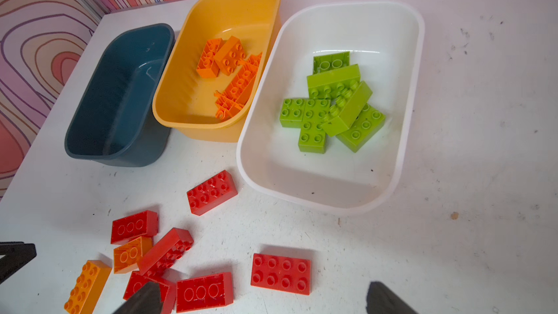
Q1. The dark teal tray @ (115, 134) is the goal; which way does the studs-up red lego @ (283, 273) move relative to the camera: farther or closer?
A1. Farther.

Q2. what move in the camera's directions, left/right, up/down and forward/back, gets the white tray @ (342, 183) to where the studs-up red lego @ (283, 273) is?
A2. 7.4 cm to the left, 8.9 cm down, 2.8 cm back.

Q3. Find the studs-up red lego @ (283, 273) in the image. Is the dark teal tray @ (115, 134) to the right or left of it?
A3. Left.

Q4. If the robot picked up the orange brick @ (80, 304), would it need to carry it left or right to reach the white tray @ (342, 183)?
A4. Right.

